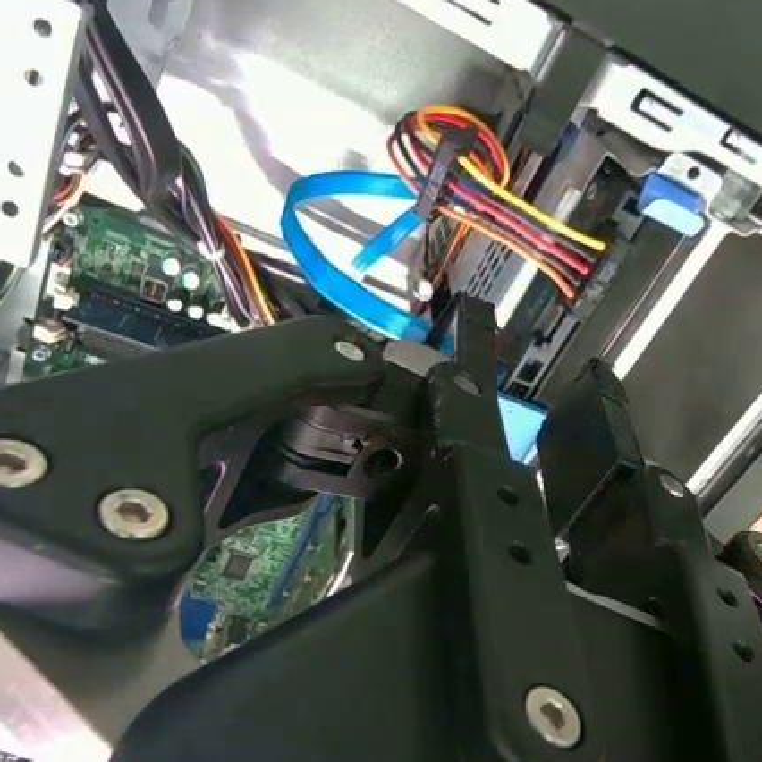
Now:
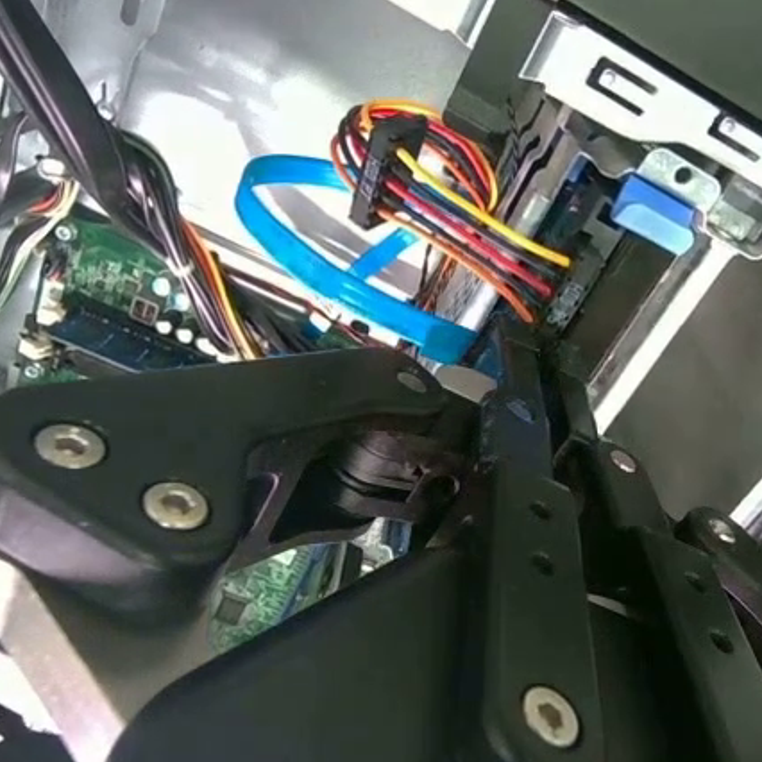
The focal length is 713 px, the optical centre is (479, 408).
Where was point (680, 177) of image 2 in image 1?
[691, 175]
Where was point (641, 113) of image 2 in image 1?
[670, 130]
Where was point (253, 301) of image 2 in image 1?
[277, 282]
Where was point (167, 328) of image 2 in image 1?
[178, 305]
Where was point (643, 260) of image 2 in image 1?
[657, 240]
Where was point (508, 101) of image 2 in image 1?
[565, 121]
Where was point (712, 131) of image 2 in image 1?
[723, 142]
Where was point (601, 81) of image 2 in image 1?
[641, 106]
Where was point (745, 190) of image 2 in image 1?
[734, 179]
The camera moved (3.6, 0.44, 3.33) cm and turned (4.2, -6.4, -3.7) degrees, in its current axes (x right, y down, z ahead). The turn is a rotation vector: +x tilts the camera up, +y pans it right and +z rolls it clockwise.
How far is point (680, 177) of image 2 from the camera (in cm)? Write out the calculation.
Match in image 1: (691, 175)
Lens distortion: small
Corrected for the turn = (691, 175) rotated by (-4.2, 6.4, 3.7) degrees = (789, 240)
Parallax in x = 789 − 680 = 109 px
Pixels from centre = 789 − 479 = 310 px
Depth = (focal length × move right − pixels from centre × move ahead) / parallax = (713 × 3.6 − 310 × 3.33) / 109 = (2566.8 − 1032.3) / 109 = 1534.5 / 109 = 14.1 cm
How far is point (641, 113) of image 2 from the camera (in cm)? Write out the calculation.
Match in image 1: (670, 130)
Lens distortion: small
Corrected for the turn = (670, 130) rotated by (-4.2, 6.4, 3.7) degrees = (769, 195)
Parallax in x = 769 − 641 = 128 px
Pixels from centre = 769 − 479 = 290 px
Depth = (focal length × move right − pixels from centre × move ahead) / parallax = (713 × 3.6 − 290 × 3.33) / 128 = (2566.8 − 965.7) / 128 = 1601.1 / 128 = 12.5 cm
